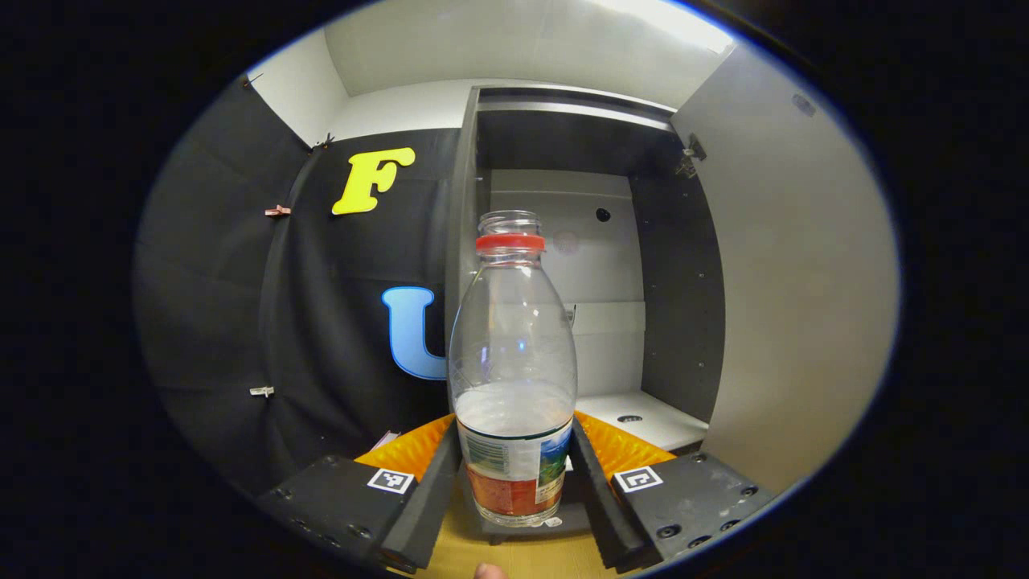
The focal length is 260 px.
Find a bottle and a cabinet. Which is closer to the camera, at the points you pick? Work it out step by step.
Bottle: at (514, 378), depth ≈ 9.5 cm
Cabinet: at (579, 265), depth ≈ 56.5 cm
Comparison: 9.5 < 56.5
Closer to the camera: bottle
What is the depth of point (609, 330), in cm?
54.0
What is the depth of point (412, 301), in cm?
68.5
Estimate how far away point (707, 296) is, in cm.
31.8
